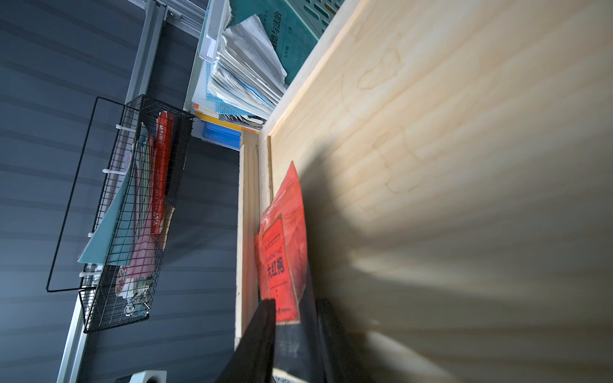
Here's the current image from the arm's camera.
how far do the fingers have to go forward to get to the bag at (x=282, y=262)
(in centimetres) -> 1.9
